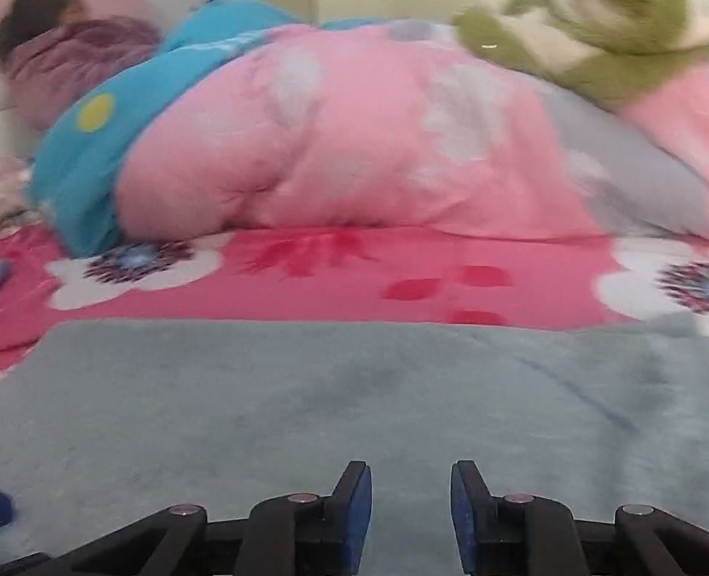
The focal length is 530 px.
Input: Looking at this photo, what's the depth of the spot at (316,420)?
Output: 10.6 in
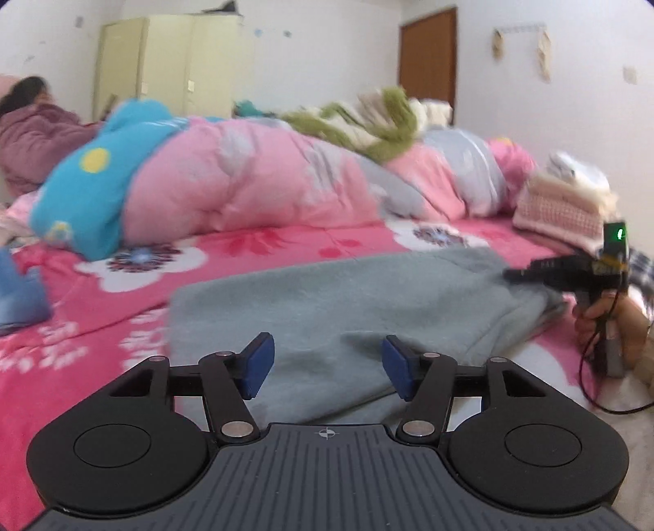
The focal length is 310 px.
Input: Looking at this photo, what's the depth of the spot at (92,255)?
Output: 16.5 in
